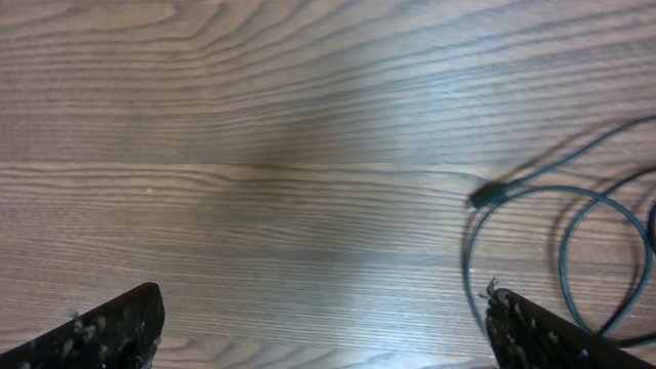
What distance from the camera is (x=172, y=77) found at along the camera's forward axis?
0.859 ft

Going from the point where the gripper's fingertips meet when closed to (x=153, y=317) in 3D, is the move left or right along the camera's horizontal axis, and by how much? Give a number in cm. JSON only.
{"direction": "left", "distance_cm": 4.7}

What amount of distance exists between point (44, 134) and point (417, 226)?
323 millimetres

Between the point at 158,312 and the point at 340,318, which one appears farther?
the point at 340,318

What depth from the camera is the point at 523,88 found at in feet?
0.779

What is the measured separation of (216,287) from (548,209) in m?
0.279

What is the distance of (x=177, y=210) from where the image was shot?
0.927 feet

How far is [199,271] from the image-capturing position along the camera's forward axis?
0.291 m

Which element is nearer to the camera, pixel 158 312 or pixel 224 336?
pixel 158 312

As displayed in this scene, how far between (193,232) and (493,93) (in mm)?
263

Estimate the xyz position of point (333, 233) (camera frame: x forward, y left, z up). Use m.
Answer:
(0.272, -0.004, -0.039)

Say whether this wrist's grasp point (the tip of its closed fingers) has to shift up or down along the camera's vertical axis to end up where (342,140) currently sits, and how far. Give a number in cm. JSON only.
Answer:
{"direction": "up", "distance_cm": 6.8}

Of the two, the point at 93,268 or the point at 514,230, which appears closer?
the point at 514,230

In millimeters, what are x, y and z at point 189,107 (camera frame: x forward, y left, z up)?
(265, 112, 62)

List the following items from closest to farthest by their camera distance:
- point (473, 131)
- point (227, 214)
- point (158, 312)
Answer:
point (158, 312) < point (473, 131) < point (227, 214)

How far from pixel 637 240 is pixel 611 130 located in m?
0.087

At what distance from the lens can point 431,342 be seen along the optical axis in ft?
0.925

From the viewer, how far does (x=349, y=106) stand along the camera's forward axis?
252 mm

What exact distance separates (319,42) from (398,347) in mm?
258

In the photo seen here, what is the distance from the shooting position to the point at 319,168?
26.3 cm

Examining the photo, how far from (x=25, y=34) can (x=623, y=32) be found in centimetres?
44.9

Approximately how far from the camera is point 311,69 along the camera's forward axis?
25.0 centimetres

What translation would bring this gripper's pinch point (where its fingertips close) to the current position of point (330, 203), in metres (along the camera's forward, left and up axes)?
(0.173, -0.002, 0.019)

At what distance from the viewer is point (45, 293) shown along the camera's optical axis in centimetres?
31.3

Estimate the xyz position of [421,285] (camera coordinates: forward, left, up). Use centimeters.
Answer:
(27.3, -7.6, -8.2)

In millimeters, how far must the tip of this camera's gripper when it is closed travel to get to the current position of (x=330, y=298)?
199

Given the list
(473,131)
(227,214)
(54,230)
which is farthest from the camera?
(54,230)
